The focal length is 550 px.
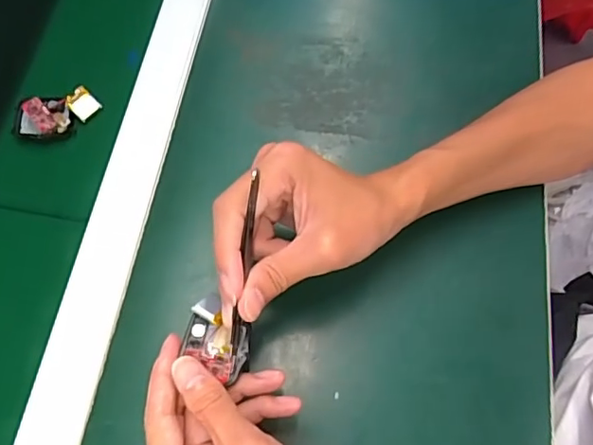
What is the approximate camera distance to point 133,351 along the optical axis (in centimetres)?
37.4

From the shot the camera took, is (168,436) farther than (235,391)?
No

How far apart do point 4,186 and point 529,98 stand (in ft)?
1.309

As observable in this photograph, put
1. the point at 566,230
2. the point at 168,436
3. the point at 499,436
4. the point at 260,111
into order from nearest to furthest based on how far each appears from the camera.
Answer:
1. the point at 168,436
2. the point at 499,436
3. the point at 260,111
4. the point at 566,230

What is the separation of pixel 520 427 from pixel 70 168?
0.371m

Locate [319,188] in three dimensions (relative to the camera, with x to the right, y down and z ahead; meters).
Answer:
(0.013, -0.019, 0.316)

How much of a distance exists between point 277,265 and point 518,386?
184 mm

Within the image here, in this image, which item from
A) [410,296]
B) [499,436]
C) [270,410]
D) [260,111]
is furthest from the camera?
[260,111]

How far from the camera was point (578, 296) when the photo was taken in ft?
1.639

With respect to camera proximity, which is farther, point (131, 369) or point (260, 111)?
point (260, 111)

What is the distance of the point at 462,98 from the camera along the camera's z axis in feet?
1.521

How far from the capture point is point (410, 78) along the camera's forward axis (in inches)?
18.42

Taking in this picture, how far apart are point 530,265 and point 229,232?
0.746 feet

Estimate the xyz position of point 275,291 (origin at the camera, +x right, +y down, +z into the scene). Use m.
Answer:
(-0.012, 0.039, 0.315)

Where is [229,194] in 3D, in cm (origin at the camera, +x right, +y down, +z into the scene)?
(-3.7, -1.5, 30.4)

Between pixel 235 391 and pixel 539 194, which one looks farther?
pixel 539 194

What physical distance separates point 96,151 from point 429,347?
11.45 inches

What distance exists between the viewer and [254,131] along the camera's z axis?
17.60 inches

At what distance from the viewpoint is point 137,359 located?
1.222 ft

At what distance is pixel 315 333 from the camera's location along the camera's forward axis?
0.392m

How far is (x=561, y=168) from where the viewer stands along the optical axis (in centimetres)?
40.9

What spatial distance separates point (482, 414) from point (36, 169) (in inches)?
14.57

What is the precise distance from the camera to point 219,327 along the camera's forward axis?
32.1cm
